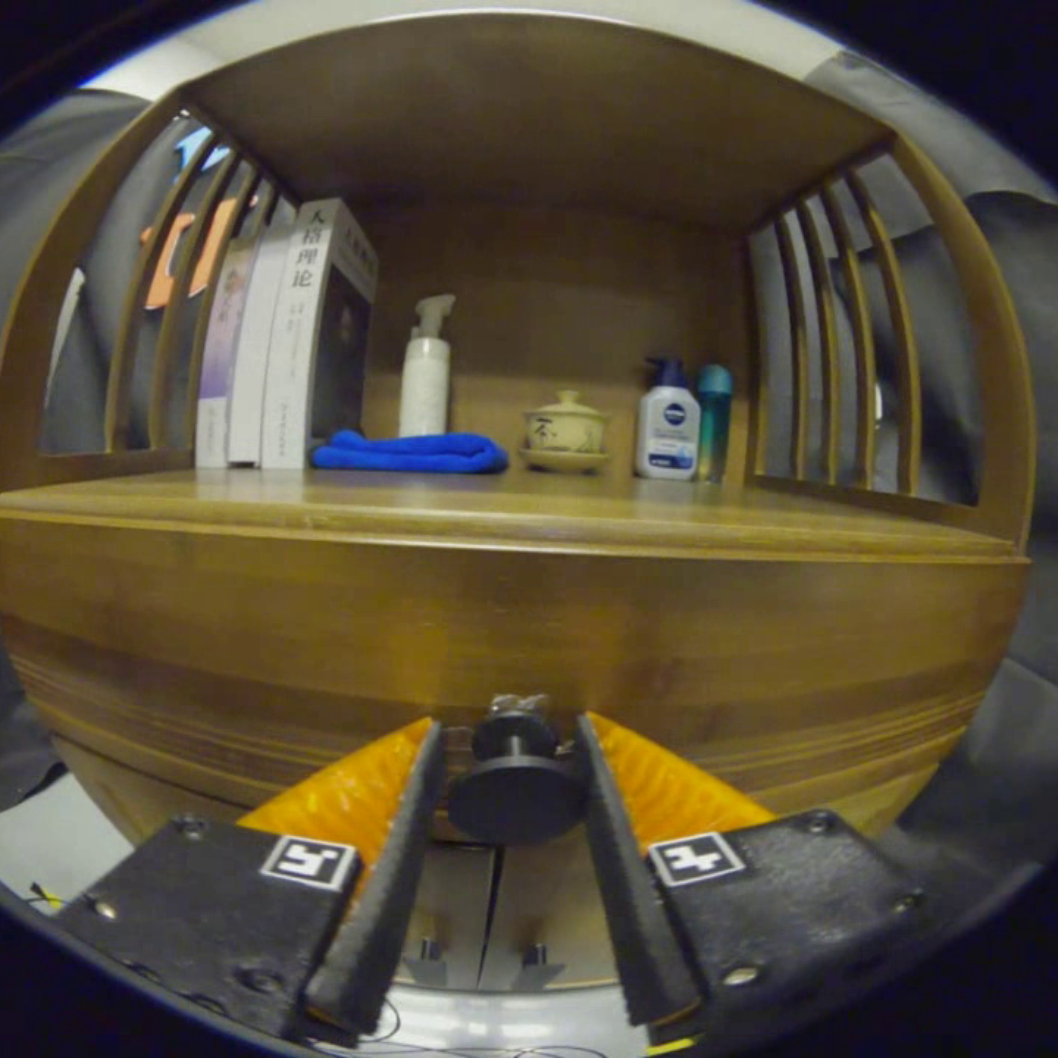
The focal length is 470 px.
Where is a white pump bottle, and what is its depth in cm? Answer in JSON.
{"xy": [425, 375], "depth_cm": 41.0}
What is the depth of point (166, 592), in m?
0.126
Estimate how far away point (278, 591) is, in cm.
12.5
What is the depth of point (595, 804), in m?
0.092
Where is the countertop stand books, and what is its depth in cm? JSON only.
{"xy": [290, 338], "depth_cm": 29.9}
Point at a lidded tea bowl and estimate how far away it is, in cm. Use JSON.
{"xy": [565, 431], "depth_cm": 39.0}
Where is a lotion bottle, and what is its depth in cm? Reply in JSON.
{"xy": [667, 423], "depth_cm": 42.5}
